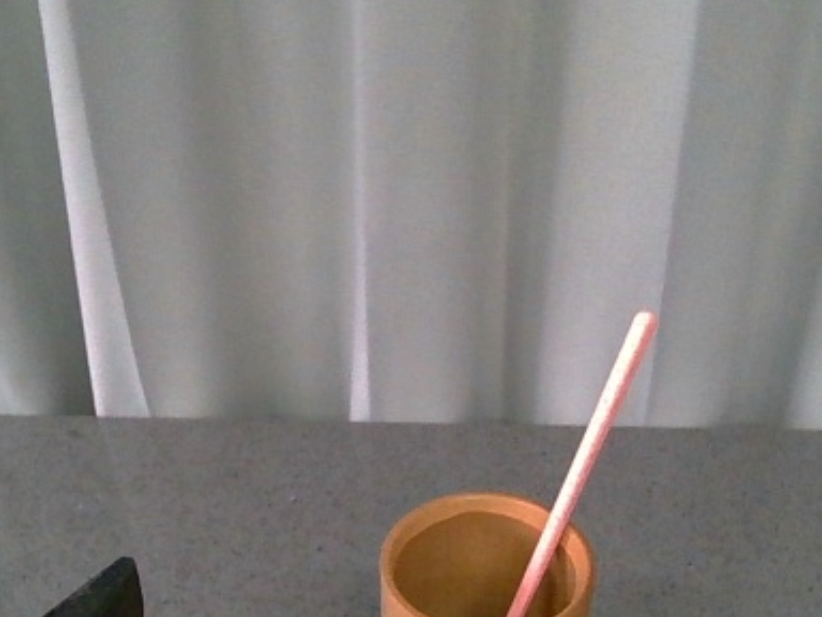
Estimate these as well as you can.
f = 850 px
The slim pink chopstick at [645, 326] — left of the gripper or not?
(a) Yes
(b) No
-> b
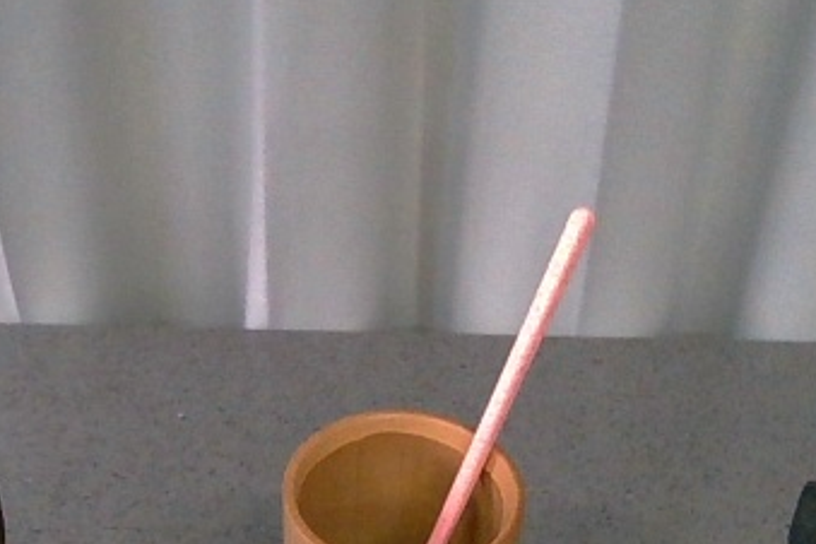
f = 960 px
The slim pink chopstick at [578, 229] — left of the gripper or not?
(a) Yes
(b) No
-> b
